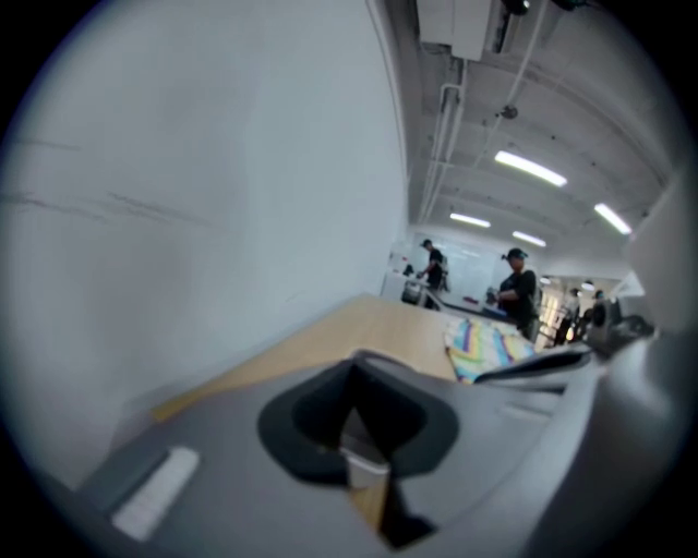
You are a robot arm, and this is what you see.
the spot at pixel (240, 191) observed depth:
8.5 inches
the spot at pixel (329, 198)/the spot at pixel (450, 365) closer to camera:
the spot at pixel (450, 365)
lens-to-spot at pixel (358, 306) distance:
27.6 inches
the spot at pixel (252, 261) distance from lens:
11.1 inches
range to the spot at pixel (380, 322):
22.2 inches
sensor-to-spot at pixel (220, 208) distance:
7.7 inches
